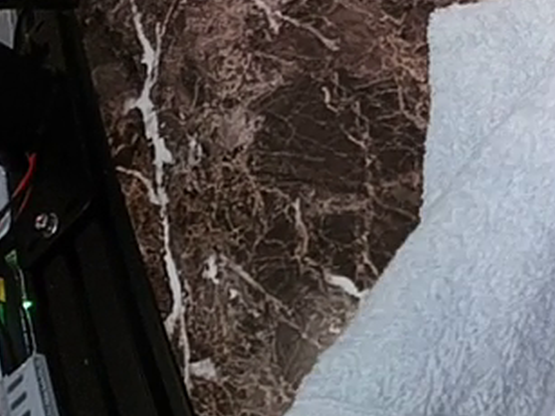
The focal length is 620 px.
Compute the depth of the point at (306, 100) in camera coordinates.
25.7 centimetres

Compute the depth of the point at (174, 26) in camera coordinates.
33.2 centimetres

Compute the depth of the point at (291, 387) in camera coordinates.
21.5 centimetres

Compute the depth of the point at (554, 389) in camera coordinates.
12.4 centimetres

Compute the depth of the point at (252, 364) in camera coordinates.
22.8 centimetres

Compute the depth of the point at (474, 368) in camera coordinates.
12.3 centimetres

